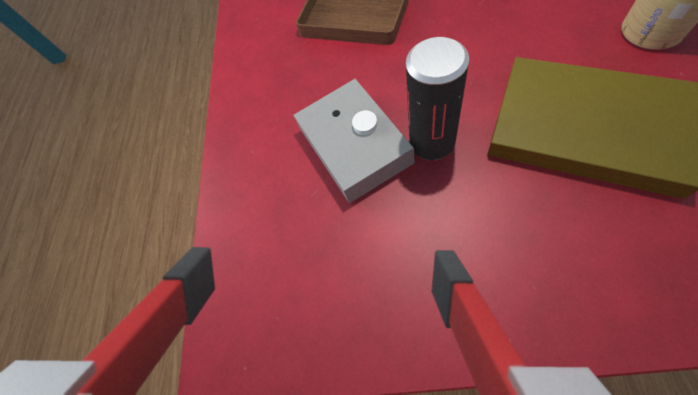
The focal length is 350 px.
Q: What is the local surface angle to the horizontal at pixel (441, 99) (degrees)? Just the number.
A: 90
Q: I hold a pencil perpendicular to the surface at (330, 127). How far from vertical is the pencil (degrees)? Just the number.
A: 0
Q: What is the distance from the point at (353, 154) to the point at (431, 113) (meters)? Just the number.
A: 0.10
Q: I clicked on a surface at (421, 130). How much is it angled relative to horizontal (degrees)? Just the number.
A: 90
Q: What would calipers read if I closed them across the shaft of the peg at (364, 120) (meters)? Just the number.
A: 0.03
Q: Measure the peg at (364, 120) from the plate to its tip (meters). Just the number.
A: 0.01
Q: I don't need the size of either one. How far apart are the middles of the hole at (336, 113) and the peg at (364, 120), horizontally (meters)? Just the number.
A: 0.04
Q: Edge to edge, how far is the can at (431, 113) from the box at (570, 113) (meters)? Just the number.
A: 0.04
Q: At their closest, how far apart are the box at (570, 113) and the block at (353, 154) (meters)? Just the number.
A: 0.08
